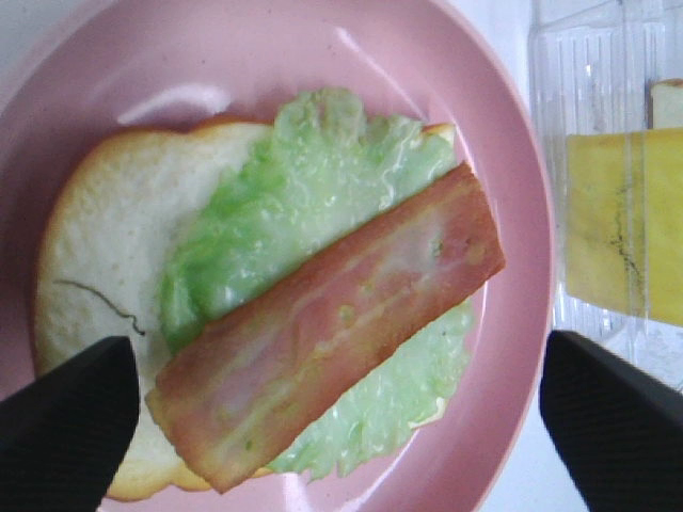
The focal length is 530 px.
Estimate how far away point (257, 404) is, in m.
0.144
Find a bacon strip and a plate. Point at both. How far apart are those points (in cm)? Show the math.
Bacon strip: pixel (267, 368), depth ≈ 14.5 cm
Plate: pixel (162, 63), depth ≈ 13.8 cm
Gap across the image ≈ 8.5 cm
Depth gap = 14.5 − 13.8 = 0.7 cm
Distance = √(gap across the image² + depth gap²) = √(8.5² + 0.7²) = 8.5 cm
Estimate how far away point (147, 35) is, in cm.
13.0
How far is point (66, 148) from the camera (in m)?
0.127
